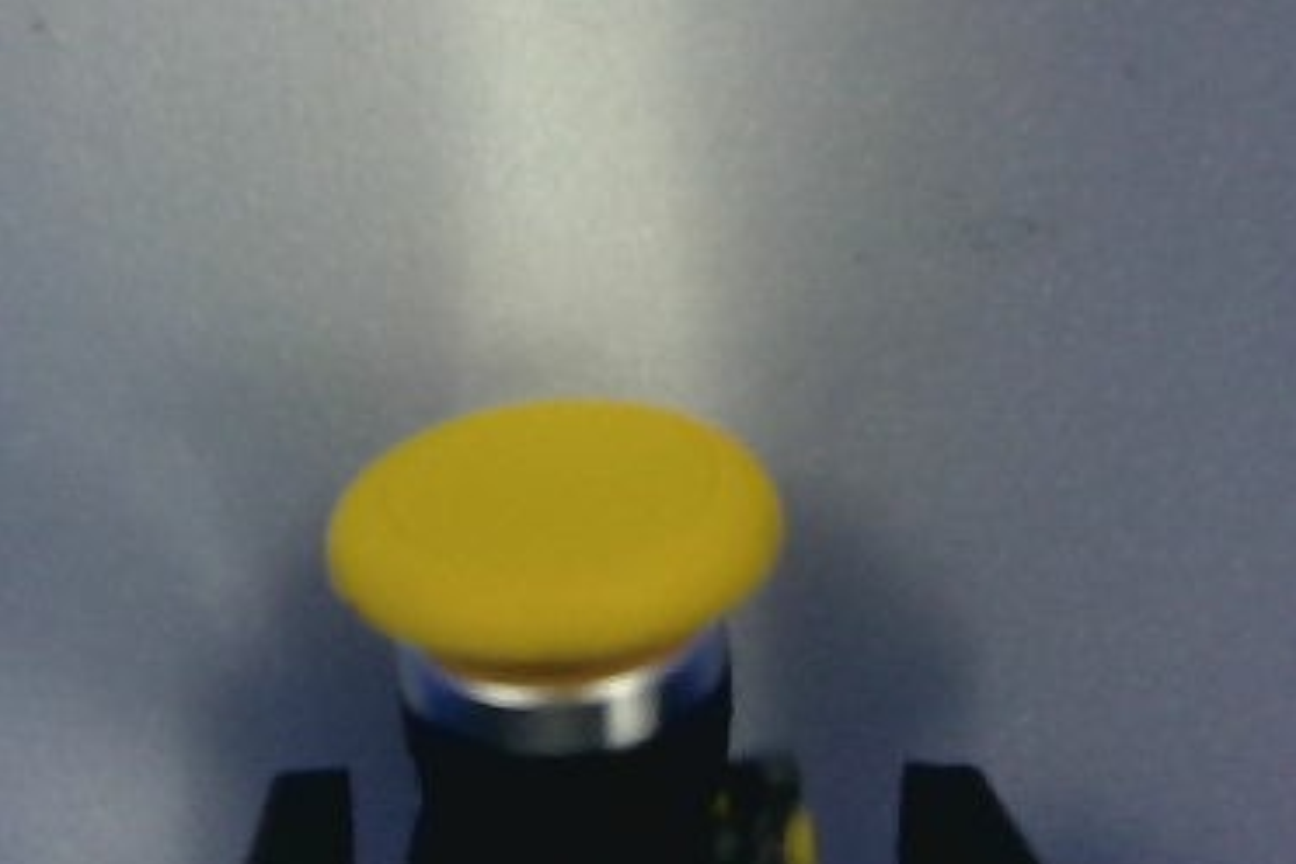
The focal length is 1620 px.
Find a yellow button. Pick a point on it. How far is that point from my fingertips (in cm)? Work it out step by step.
Where the fingertips would meet: at (624, 858), depth: about 16.0 cm
Yellow button: at (534, 538), depth: about 13.9 cm
Forward = object depth - fingertip depth = 13.9 - 16.0 = -2.1 cm
Right of the fingertips: about -0.9 cm
Down from the fingertips: about -3.5 cm
Distance = sqrt(forward^2 + right^2 + down^2) = sqrt((-2.1)^2 + (-0.9)^2 + (-3.5)^2) = 4.2 cm
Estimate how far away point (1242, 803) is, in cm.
17.0
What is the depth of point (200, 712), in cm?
17.1
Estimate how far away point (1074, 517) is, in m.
0.16
